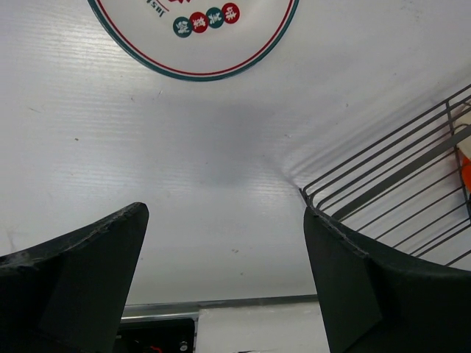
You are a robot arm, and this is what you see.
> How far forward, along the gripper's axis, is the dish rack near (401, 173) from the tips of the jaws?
15.9 cm
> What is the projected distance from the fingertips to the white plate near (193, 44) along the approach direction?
17.5 cm
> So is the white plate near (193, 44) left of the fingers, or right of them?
left
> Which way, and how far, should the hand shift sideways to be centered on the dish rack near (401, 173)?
21.7 cm right
